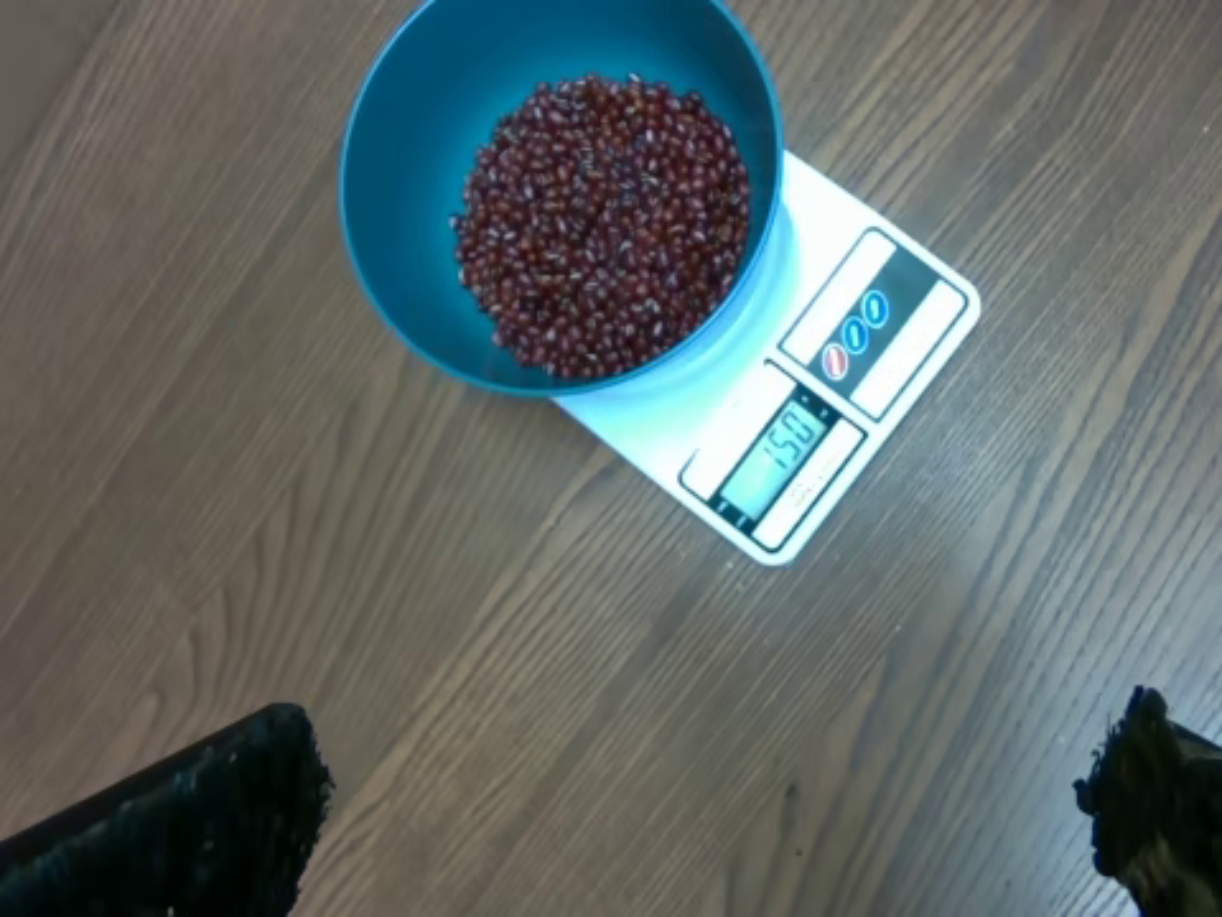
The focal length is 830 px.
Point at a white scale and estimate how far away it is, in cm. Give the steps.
Pixel: (754, 424)
Opposite edges: (667, 491), (883, 217)
Size in pixels = √((883 − 667)² + (491 − 217)²) = 349 px
Physical size ≈ 15.3 cm
Depth = focal length × physical size ÷ size in pixels = 830 × 15.3 ÷ 349 = 36.4 cm
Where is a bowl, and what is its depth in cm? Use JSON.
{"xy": [472, 54], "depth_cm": 33.4}
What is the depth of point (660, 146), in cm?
34.6
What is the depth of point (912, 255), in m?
0.359
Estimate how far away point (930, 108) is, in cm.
38.2
